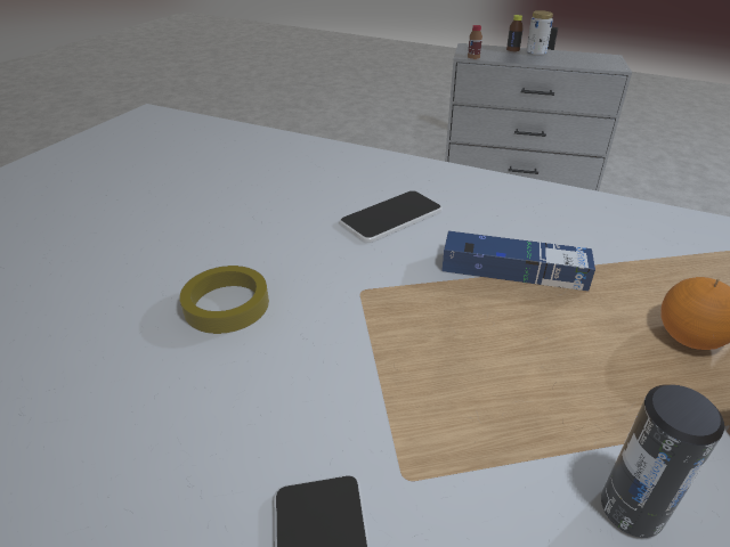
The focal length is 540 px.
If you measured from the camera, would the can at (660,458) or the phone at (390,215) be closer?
the can
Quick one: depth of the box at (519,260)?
26.7 inches
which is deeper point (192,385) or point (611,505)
point (192,385)
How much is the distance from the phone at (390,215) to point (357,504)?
18.4 inches
